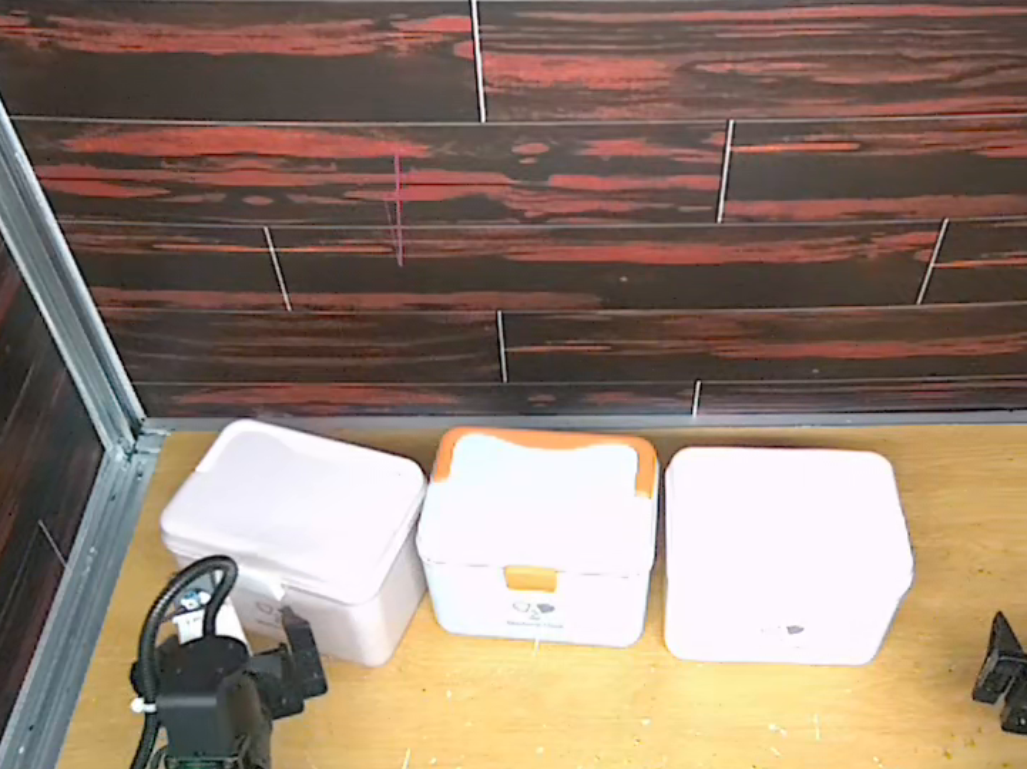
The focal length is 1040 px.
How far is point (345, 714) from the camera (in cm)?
101.2
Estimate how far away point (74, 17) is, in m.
0.881
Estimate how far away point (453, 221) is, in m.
1.031
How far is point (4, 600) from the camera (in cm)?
103.2
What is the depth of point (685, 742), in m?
0.966
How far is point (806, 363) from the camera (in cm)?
118.5
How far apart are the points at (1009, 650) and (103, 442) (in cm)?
101.7
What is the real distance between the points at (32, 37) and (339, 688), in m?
0.638
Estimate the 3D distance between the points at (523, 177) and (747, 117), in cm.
21.2
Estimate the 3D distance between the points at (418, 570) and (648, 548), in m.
0.216
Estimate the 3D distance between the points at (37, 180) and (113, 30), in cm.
19.7
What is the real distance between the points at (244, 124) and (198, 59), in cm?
7.6
